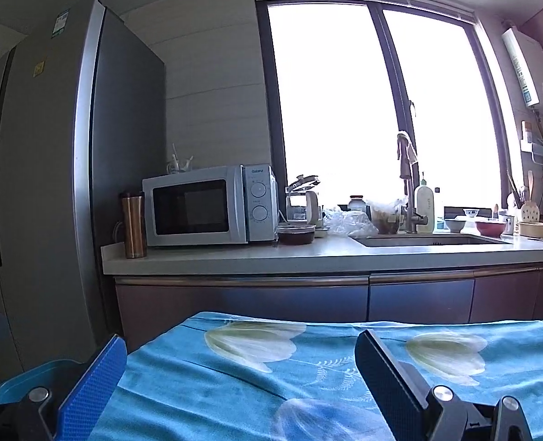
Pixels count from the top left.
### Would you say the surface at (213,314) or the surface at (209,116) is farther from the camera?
the surface at (209,116)

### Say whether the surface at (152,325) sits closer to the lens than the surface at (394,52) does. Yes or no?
yes

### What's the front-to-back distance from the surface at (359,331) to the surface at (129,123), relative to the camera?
~534 mm

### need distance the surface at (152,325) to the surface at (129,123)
~740 mm

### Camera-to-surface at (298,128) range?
~1343 mm

